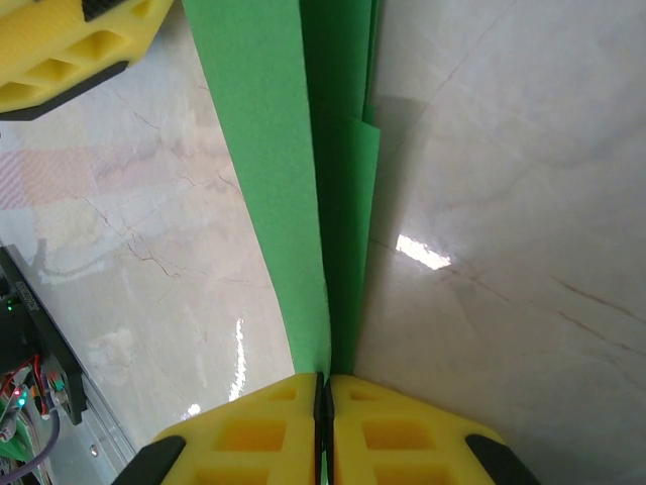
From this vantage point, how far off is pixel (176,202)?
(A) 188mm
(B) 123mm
B
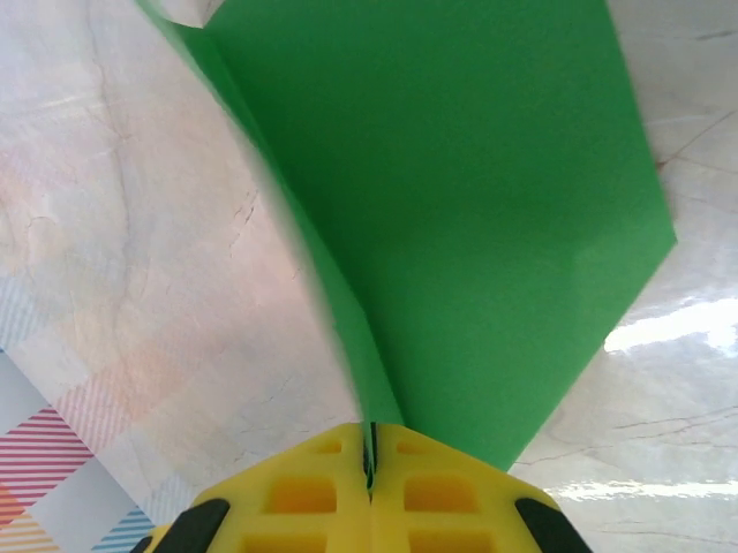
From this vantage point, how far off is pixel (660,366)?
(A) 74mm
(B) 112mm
B
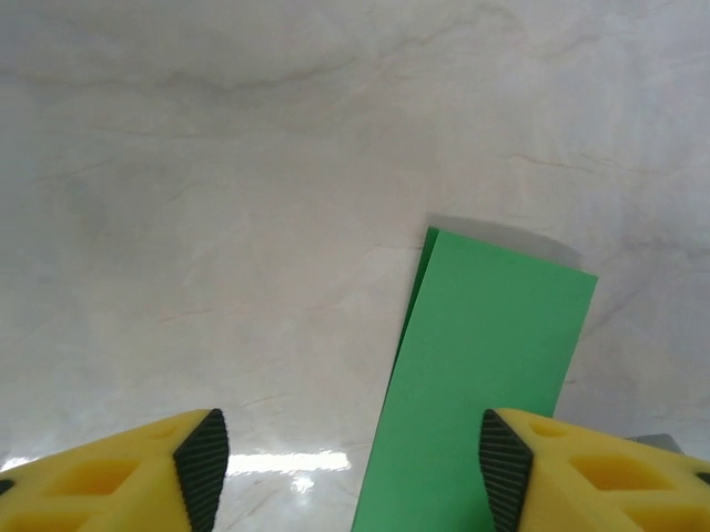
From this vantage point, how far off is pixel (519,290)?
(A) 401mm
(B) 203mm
B
